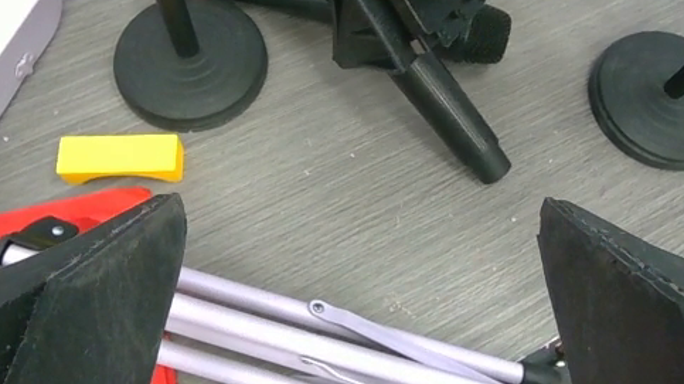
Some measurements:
Along the tool axis, the black stand at (189, 58) sits beyond the tool tip by 0.241 m.
In the left-right direction, the black stand at (189, 58) is displaced from the claw by 0.125 m to the left.
